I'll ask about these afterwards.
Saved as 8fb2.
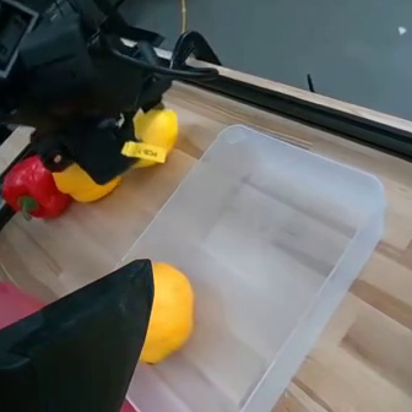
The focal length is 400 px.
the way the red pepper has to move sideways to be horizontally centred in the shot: right.
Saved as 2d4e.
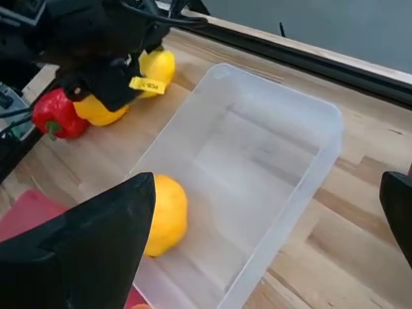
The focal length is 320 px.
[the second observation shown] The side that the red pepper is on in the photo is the left.
